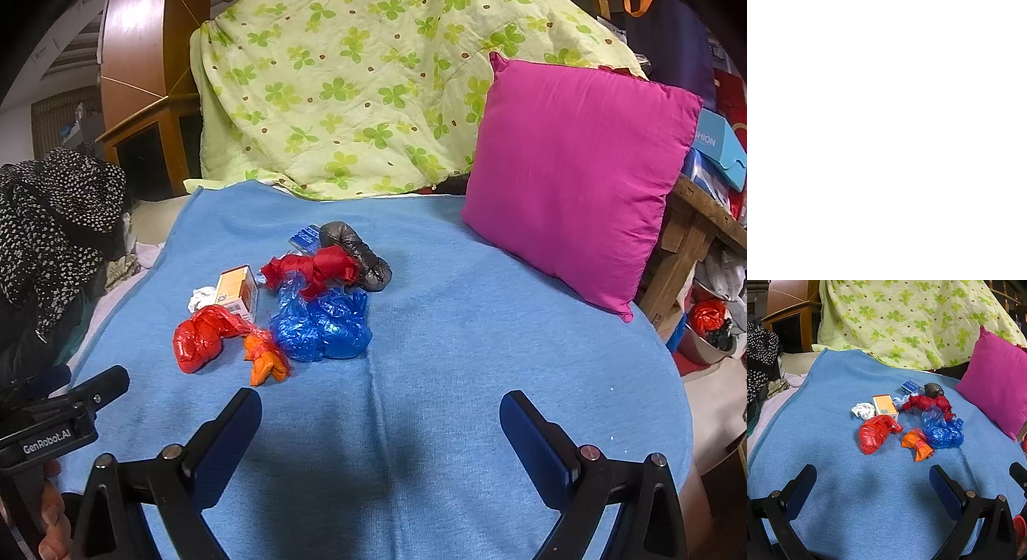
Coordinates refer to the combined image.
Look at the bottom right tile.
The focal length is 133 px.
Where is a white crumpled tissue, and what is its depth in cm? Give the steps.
Position in the image: (863, 410)
Endpoints: (853, 412), (875, 410)
Size in the image = sqrt((875 - 853)**2 + (412 - 410)**2) = 22 px
Physical size ~ 5.3 cm
Depth = focal length * physical size / size in the image = 133 * 5.3 / 22 = 32.0 cm
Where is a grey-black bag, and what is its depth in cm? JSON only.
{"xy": [933, 389], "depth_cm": 33.2}
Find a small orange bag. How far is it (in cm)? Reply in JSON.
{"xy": [918, 445], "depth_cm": 25.9}
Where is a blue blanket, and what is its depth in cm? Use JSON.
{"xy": [840, 392], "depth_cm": 43.7}
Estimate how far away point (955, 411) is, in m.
0.387
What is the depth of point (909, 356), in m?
0.743
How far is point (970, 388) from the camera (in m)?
0.442
